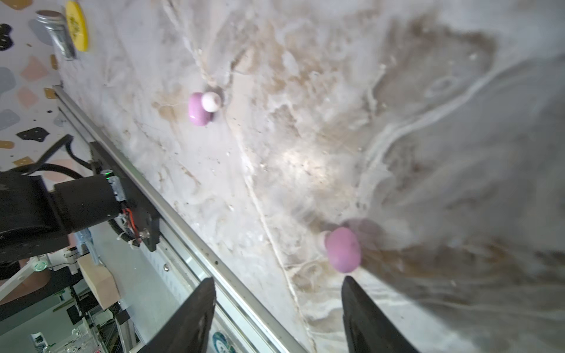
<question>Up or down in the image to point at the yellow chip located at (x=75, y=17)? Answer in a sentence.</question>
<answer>That's a move up.</answer>
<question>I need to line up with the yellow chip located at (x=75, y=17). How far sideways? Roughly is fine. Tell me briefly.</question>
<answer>Looks like 10 inches to the left.</answer>
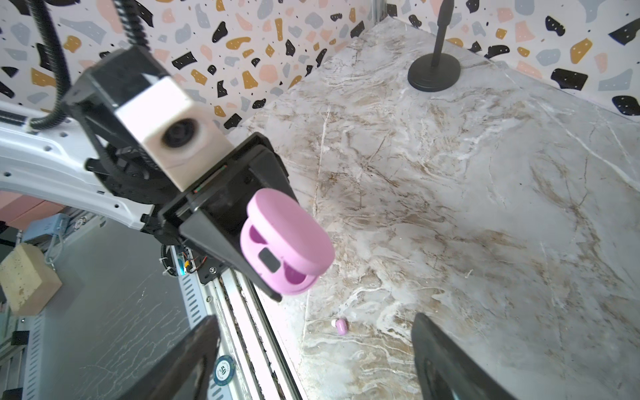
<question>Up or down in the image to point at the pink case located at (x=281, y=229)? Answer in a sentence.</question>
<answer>That's a move up.</answer>
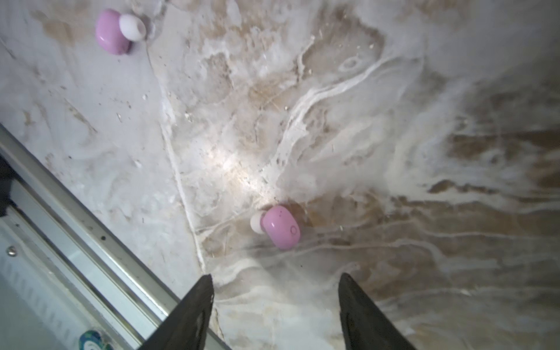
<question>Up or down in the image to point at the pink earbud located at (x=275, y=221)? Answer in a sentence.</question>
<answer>That's a move up.</answer>
